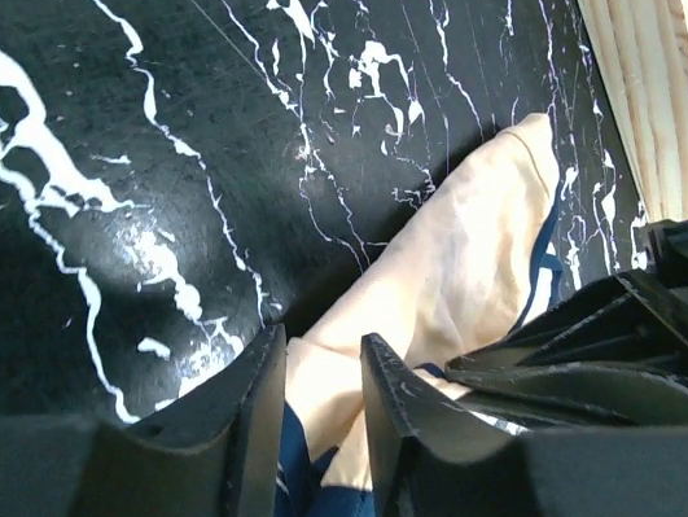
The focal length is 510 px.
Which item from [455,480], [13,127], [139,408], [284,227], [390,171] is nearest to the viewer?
[455,480]

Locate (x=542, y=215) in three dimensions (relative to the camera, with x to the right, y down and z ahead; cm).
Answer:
(10.0, -2.1, 25.8)

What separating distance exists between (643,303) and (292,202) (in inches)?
5.09

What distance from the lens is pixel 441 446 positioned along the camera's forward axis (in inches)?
2.66

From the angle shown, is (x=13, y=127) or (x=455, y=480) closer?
(x=455, y=480)

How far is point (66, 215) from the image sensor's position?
151 mm

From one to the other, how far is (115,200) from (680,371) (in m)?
0.177

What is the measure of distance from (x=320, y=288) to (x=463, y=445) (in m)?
0.139

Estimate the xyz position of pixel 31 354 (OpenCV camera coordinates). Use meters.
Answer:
(-0.095, 0.029, 0.148)

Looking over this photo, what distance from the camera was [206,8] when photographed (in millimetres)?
171

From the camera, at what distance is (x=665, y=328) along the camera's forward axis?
0.156 meters

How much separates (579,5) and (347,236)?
0.201m

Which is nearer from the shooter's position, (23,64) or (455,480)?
(455,480)

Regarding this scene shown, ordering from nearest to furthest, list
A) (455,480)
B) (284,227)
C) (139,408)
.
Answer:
(455,480)
(139,408)
(284,227)

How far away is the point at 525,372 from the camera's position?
182 millimetres

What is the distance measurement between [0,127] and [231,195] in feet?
0.233

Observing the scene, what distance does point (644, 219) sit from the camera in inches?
13.93

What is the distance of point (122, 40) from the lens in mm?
157

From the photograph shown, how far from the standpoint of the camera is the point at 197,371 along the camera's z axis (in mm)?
179

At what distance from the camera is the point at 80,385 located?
0.514ft

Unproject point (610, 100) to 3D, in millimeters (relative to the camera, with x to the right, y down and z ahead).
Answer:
(163, -96, 313)

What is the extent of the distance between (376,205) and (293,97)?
2.23 inches

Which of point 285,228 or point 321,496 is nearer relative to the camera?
point 321,496
